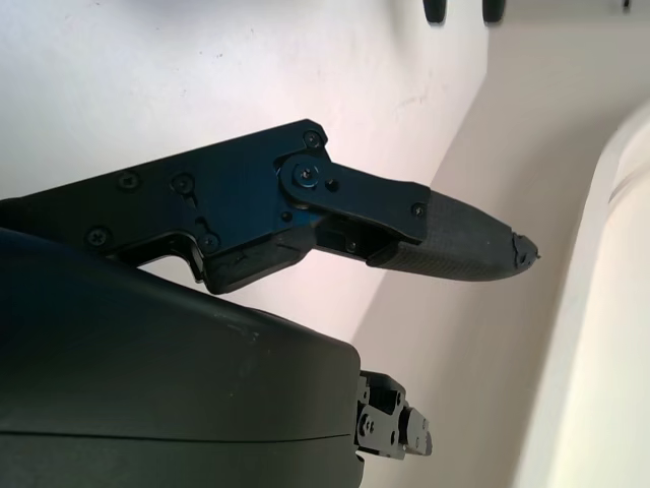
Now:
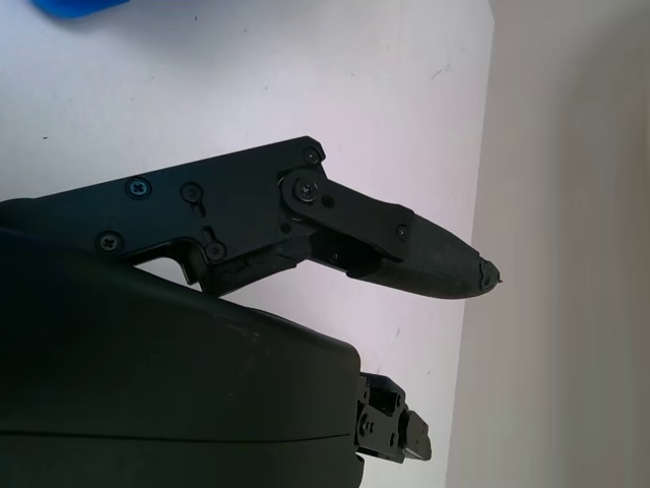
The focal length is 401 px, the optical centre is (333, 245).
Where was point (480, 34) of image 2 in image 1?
[466, 81]
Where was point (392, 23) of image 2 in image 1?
[377, 42]
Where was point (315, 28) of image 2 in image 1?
[292, 20]
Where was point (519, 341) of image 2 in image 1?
[397, 366]
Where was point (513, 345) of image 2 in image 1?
[391, 368]
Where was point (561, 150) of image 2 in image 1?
[494, 212]
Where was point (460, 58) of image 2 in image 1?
[437, 96]
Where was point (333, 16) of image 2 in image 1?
[316, 15]
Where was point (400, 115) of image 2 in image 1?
[355, 128]
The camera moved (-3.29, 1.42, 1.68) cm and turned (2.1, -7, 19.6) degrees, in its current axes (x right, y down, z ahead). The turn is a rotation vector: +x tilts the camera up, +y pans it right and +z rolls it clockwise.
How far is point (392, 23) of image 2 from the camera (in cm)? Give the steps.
In image 1: (377, 42)
Lens distortion: small
With the camera's turn undone = (377, 42) rotated by (-2.1, 7, -19.6) degrees = (357, 47)
Shift in x = 357 - 392 = -35 px
Pixels from centre = 357 - 333 = 24 px
Depth = (focal length × move right - pixels from centre × move ahead) / shift = (401 × (-3.29) - 24 × 1.68) / (-35) = (-1319.29 - 40.32) / (-35) = -1359.61 / (-35) = 38.8 cm
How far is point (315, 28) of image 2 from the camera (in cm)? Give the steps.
In image 1: (292, 20)
Lens distortion: small
With the camera's turn undone = (292, 20) rotated by (-2.1, 7, -19.6) degrees = (272, 60)
Shift in x = 272 - 315 = -43 px
Pixels from centre = 272 - 333 = -61 px
Depth = (focal length × move right - pixels from centre × move ahead) / shift = (401 × (-3.29) - (-61) × 1.68) / (-43) = (-1319.29 - (-102.48)) / (-43) = -1216.81 / (-43) = 28.3 cm
